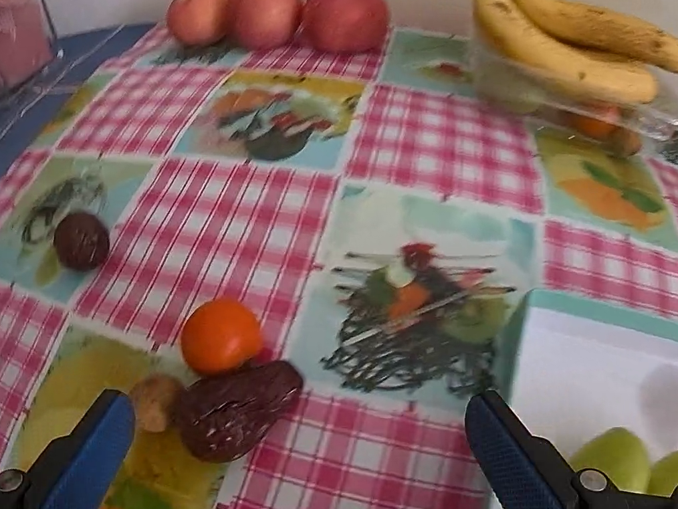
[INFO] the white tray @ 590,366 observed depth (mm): 160
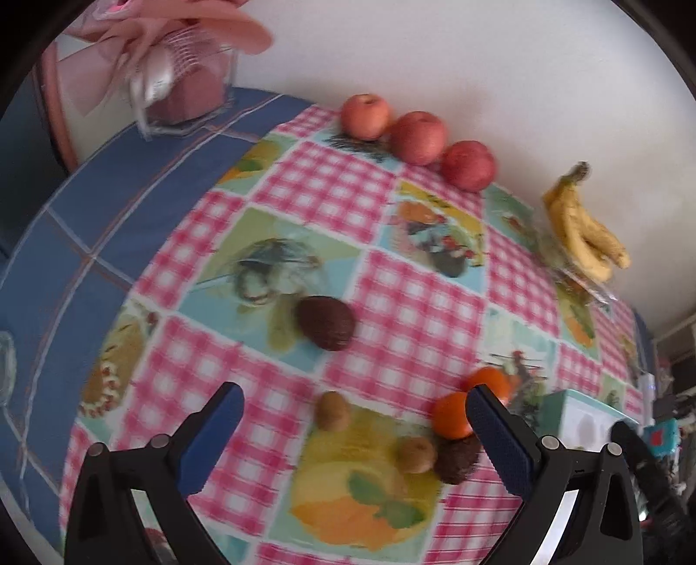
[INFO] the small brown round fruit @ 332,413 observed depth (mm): 150
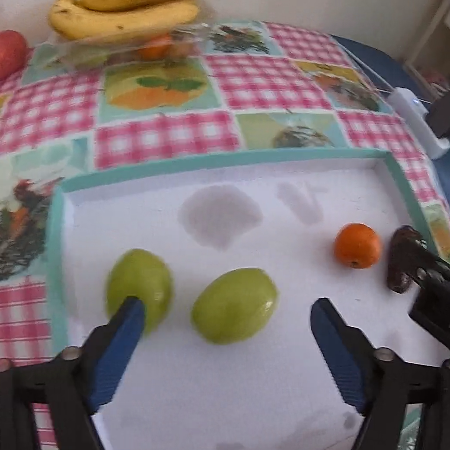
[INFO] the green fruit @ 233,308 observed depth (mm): 135
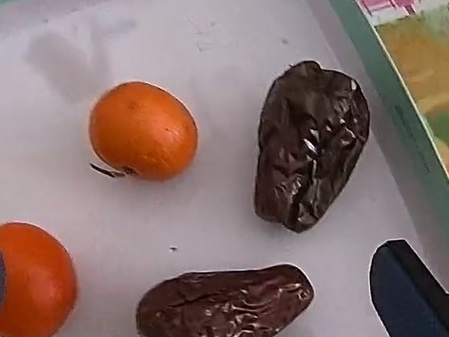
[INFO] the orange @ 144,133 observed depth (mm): 151
